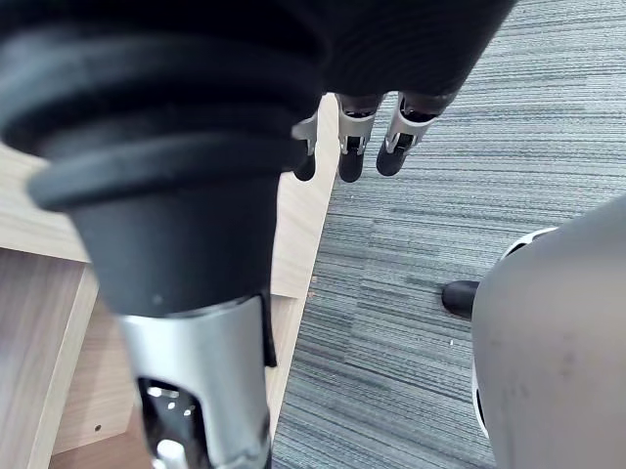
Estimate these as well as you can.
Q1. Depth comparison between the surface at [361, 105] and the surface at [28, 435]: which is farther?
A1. the surface at [28, 435]

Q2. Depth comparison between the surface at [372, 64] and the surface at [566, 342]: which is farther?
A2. the surface at [566, 342]

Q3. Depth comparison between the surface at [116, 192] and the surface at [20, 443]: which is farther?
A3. the surface at [20, 443]

